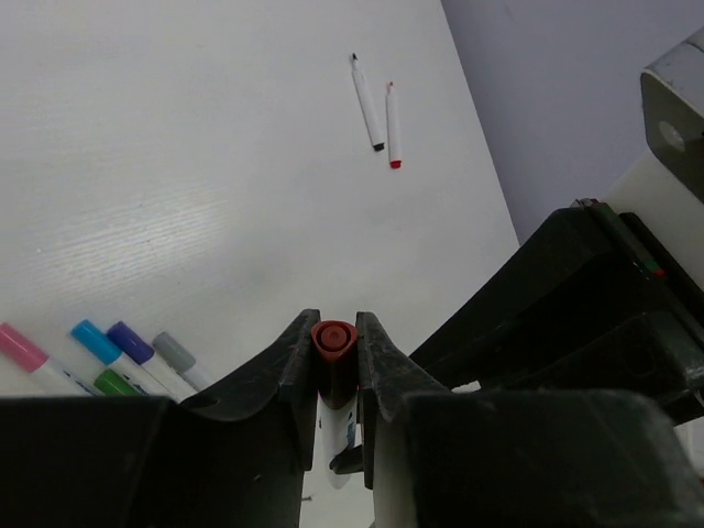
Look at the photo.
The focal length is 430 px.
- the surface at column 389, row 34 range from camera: 0.543 metres
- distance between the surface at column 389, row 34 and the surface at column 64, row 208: 0.442 metres
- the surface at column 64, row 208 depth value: 0.266 metres
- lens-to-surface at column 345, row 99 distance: 0.465 metres
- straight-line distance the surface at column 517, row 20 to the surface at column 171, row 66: 0.539 metres
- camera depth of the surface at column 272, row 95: 0.395 metres
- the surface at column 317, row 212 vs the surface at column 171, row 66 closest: The surface at column 171, row 66
